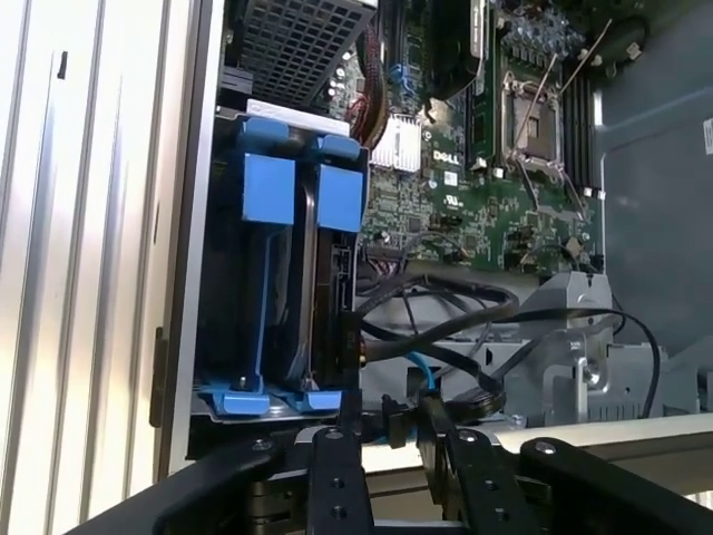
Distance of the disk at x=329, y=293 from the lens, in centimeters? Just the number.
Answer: 18.3
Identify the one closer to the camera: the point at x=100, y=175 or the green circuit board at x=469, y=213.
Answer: point at x=100, y=175
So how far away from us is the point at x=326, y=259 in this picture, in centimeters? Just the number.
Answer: 18.3
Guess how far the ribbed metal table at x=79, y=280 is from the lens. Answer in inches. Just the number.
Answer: 11.0
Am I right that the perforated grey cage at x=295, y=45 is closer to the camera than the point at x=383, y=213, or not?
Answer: yep
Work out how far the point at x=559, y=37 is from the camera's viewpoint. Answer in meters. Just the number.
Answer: 0.449
